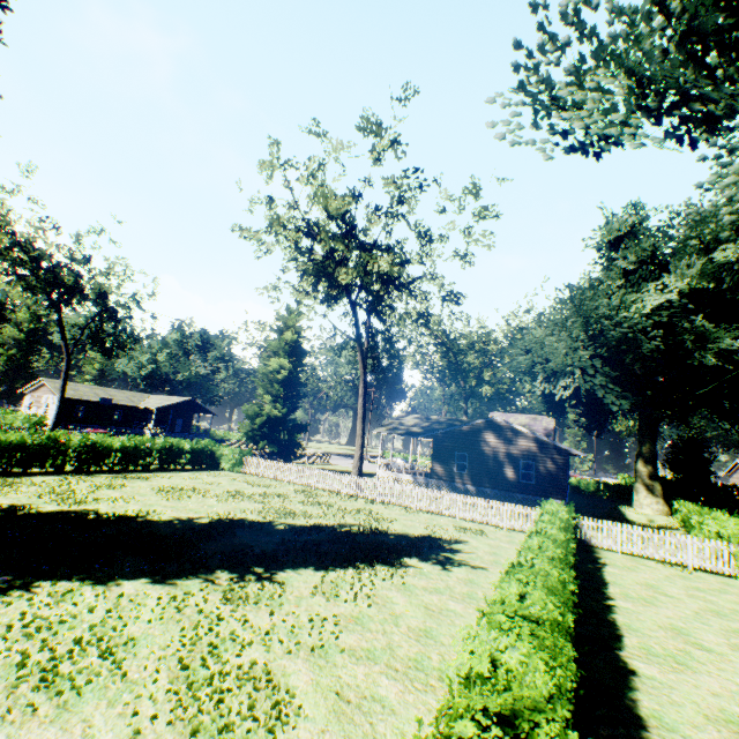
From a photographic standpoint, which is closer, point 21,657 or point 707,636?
point 21,657

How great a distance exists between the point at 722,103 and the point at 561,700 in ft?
34.0

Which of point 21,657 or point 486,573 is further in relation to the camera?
point 486,573

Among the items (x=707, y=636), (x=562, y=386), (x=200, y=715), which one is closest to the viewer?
(x=200, y=715)

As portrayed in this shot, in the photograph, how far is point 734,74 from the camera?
6.97m

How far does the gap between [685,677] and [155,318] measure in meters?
52.8

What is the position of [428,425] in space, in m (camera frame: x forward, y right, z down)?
(34.62, 5.57, 5.25)

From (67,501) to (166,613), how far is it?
10.8 meters

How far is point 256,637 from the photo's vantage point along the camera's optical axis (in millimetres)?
7043

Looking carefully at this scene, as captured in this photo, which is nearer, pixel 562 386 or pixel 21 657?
pixel 21 657

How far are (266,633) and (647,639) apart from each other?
896 cm

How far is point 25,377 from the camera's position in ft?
245

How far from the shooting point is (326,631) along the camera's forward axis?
24.8 feet

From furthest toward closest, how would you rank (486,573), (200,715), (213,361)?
(213,361)
(486,573)
(200,715)

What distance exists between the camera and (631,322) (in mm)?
26391

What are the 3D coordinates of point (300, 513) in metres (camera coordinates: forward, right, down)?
(17.80, -3.31, 6.92)

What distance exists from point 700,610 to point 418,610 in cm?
922

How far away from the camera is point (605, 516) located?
94.2 feet

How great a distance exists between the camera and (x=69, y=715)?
4816mm

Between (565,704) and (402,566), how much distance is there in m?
8.98

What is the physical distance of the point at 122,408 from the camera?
181ft

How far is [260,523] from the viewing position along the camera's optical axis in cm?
1497

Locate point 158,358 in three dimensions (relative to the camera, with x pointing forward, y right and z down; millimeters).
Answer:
(73688, -42025, -2188)
